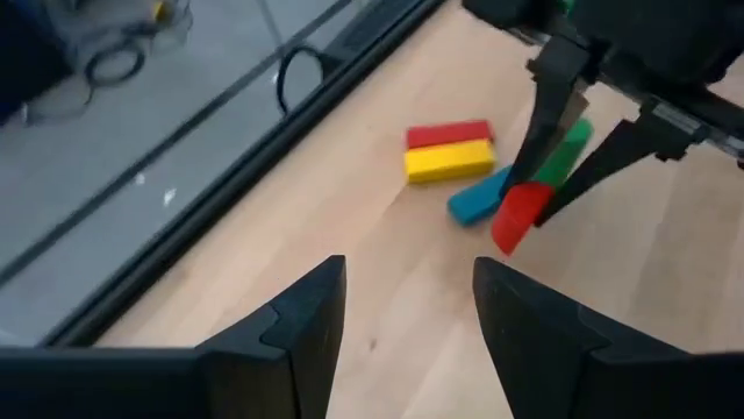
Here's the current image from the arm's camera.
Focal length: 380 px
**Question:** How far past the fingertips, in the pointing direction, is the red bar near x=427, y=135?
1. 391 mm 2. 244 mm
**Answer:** 2. 244 mm

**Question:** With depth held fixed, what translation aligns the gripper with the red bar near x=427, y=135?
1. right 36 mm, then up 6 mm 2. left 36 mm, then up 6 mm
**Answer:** 1. right 36 mm, then up 6 mm

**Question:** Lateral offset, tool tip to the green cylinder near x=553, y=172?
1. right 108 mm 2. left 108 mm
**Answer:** 1. right 108 mm

